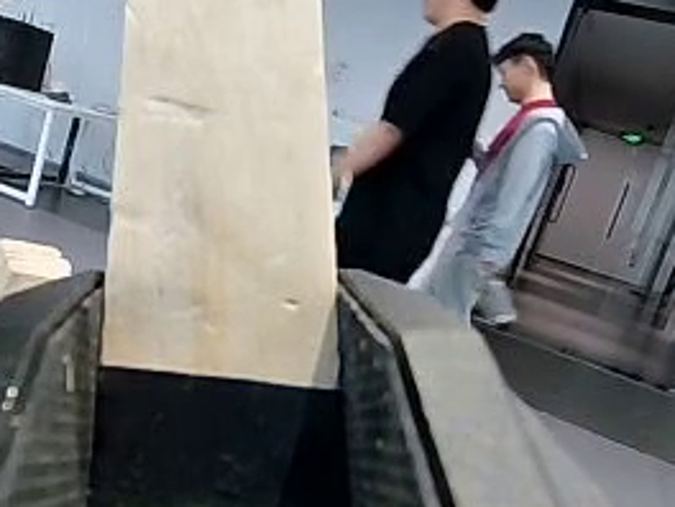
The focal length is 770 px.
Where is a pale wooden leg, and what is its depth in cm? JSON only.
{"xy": [221, 270], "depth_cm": 9.2}
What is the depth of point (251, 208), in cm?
9.5
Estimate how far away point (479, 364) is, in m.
0.070
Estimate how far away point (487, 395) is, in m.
0.066
